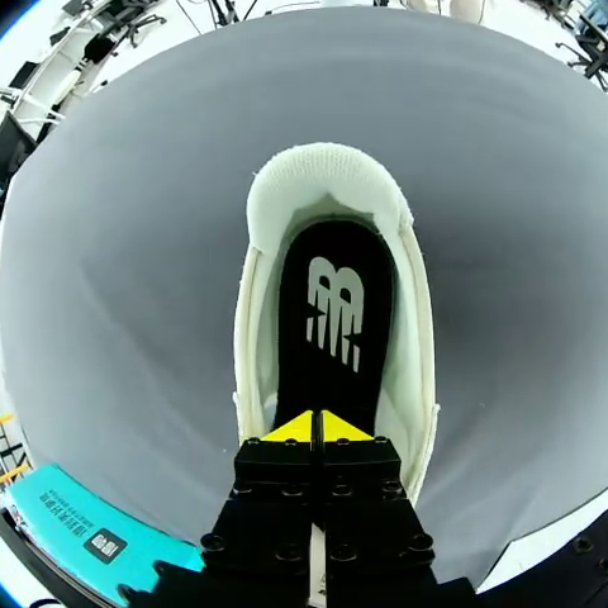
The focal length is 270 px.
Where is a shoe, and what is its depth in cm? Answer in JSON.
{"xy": [333, 332], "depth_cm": 13.2}
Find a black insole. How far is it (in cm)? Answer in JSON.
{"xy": [336, 294], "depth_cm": 12.9}
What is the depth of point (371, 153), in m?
0.170
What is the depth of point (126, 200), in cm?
19.7
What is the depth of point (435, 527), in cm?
17.8
